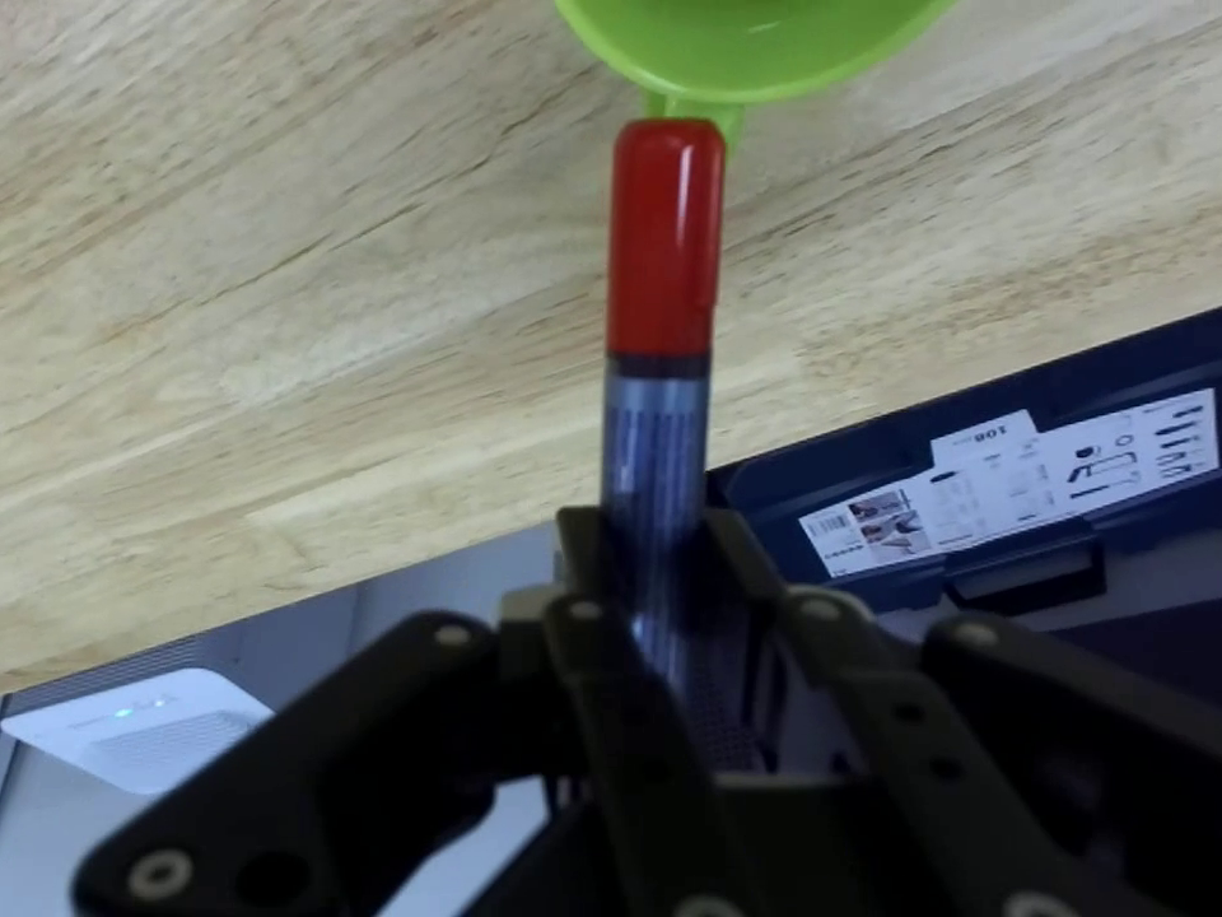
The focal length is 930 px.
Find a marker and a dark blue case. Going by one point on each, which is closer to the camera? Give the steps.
Marker: pixel (658, 344), depth ≈ 15.0 cm
Dark blue case: pixel (1016, 476), depth ≈ 71.9 cm
Depths: 15.0 < 71.9
Closer to the camera: marker
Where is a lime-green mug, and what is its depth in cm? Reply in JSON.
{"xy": [763, 61], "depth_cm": 18.5}
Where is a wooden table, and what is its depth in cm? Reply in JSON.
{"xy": [175, 320], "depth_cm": 36.3}
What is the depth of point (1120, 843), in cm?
10.2
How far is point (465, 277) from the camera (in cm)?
34.0
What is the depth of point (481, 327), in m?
0.357
